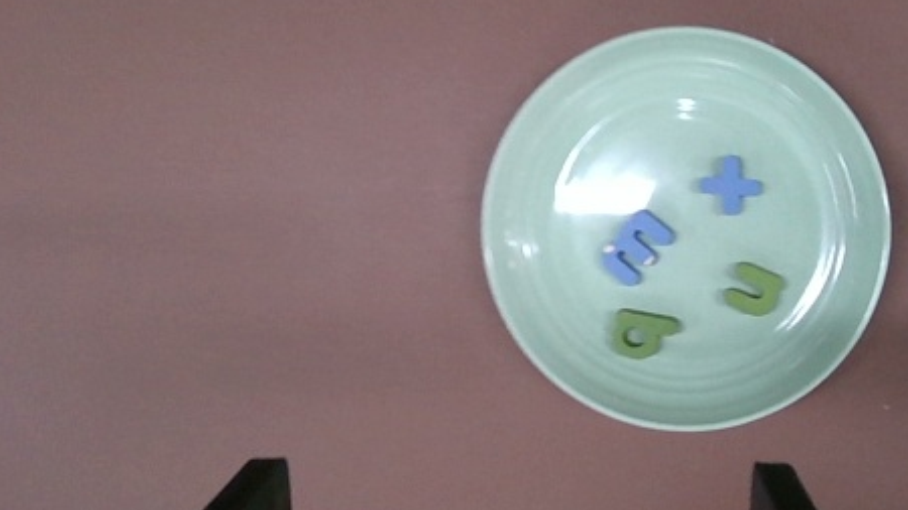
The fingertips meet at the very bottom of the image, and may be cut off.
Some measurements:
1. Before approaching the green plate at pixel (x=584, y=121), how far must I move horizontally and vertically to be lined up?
right 0.017 m, then up 0.086 m
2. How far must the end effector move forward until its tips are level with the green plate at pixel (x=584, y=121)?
0.252 m
